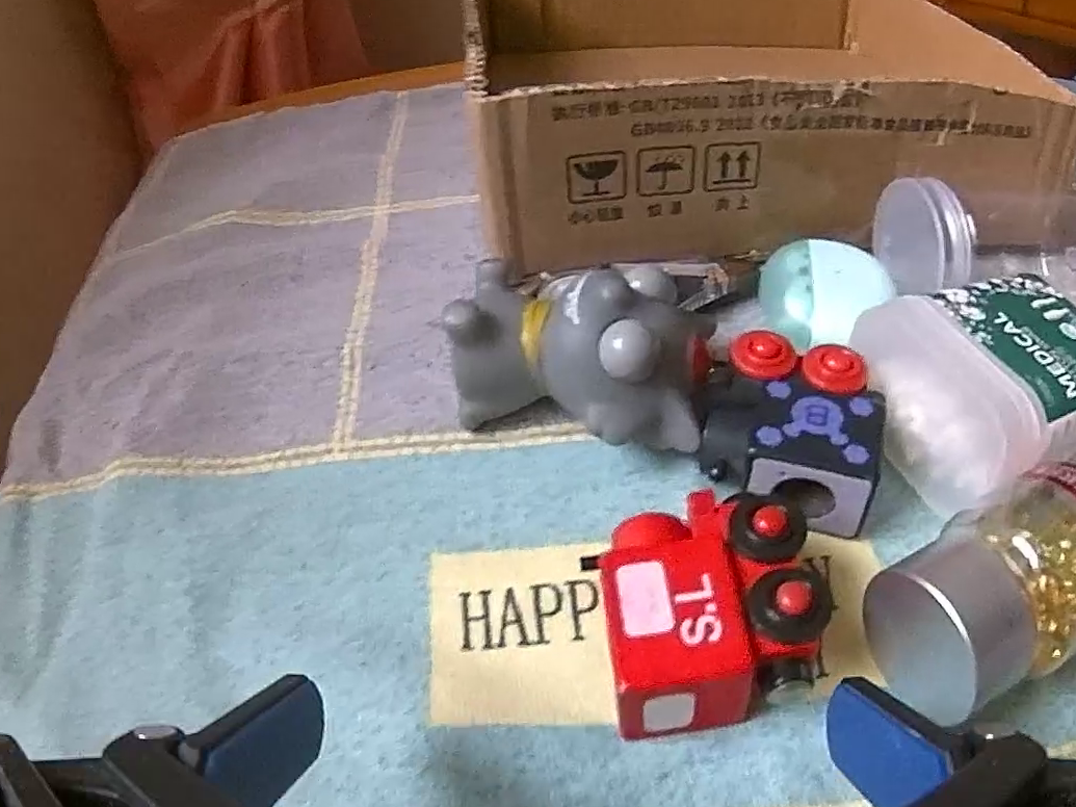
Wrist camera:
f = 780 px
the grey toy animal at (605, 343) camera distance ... 197 millimeters
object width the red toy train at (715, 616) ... 48 millimeters
